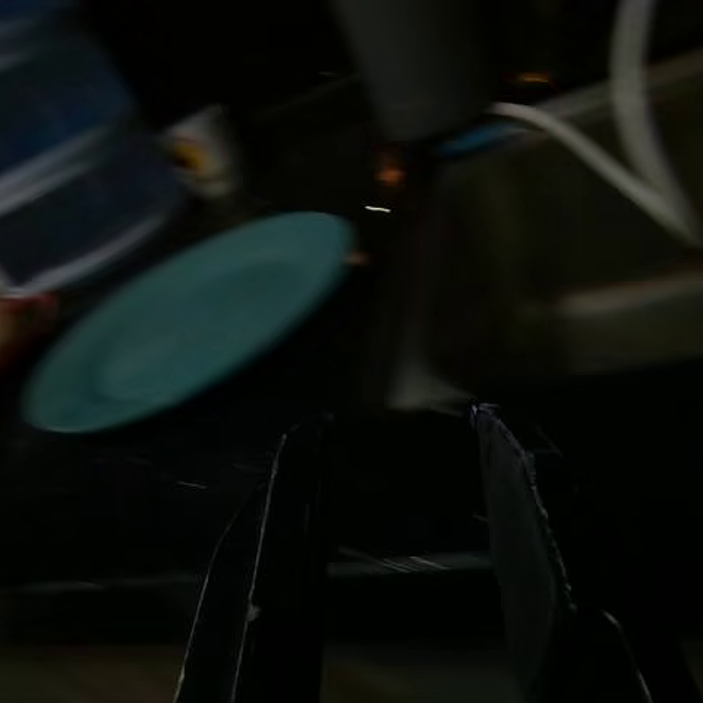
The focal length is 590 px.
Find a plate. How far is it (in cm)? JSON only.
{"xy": [189, 322], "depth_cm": 38.9}
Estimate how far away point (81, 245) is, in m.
0.60
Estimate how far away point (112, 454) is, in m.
0.29
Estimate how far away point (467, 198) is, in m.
0.53
